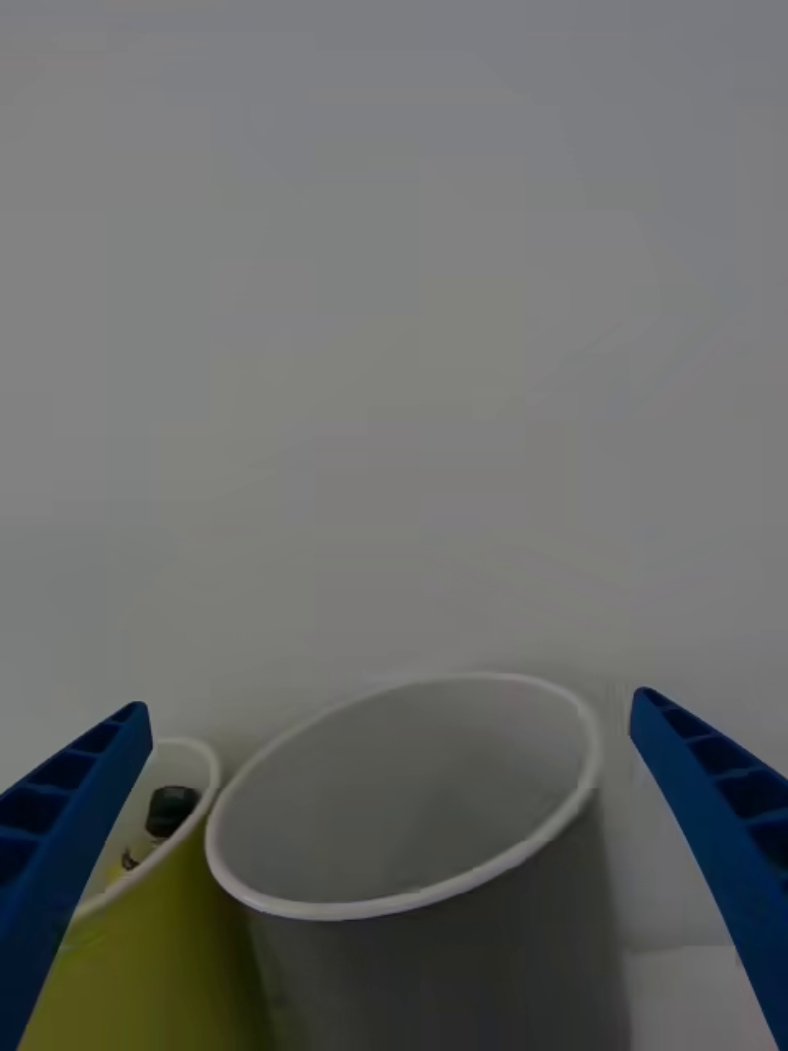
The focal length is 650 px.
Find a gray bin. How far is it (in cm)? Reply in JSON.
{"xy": [368, 907], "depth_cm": 24.4}
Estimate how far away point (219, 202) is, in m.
0.369
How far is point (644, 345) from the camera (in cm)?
35.2
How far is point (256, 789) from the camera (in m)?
0.374
